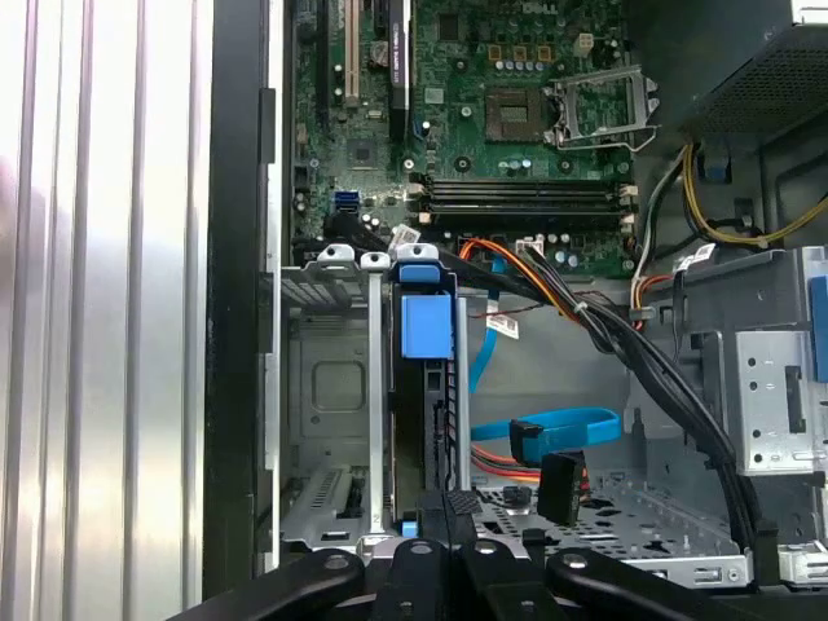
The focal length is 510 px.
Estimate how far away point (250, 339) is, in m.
0.194
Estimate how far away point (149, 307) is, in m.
0.363
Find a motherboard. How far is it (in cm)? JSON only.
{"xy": [432, 135], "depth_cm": 36.8}
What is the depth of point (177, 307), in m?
0.364
